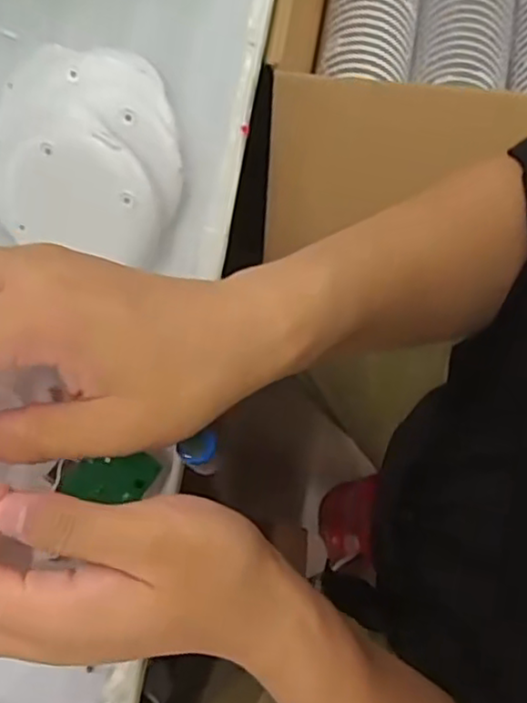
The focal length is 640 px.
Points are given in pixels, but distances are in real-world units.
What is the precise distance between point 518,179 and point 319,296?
0.154m

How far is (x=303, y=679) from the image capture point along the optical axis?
0.826 ft

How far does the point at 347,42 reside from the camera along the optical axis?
2.560 ft

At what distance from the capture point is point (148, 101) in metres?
0.487

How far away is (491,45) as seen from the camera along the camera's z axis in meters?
0.797

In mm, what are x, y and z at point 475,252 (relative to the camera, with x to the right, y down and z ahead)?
(111, -47, 331)

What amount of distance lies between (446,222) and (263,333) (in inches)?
5.18

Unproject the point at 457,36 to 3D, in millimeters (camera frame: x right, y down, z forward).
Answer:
(237, -363, 803)

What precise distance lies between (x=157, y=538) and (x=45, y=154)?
0.323 m

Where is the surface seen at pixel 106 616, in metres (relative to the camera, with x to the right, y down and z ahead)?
(-0.053, 0.093, 0.214)

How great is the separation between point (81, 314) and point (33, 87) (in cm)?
34.9

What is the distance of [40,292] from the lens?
0.218m

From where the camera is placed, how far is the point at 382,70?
2.530ft

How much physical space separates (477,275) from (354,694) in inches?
8.46

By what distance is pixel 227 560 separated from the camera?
0.234m

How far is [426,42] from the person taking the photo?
80.0 cm

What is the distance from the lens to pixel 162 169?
1.594ft
